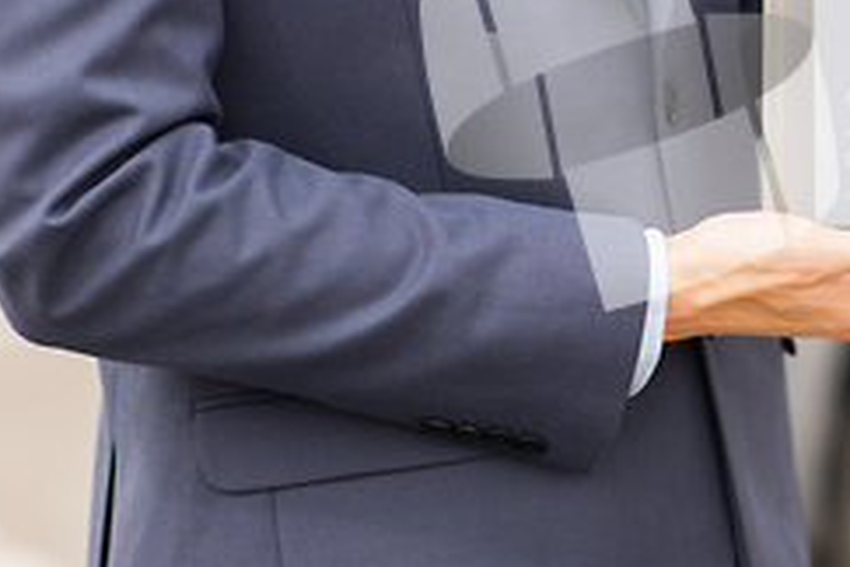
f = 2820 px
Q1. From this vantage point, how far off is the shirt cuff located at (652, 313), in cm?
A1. roughly 128cm

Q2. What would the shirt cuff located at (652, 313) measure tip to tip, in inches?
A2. roughly 3in

